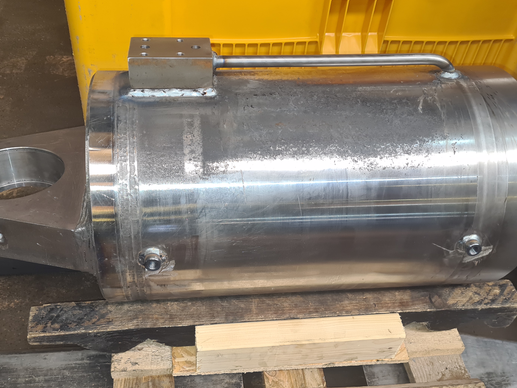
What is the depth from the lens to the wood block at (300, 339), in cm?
93.4
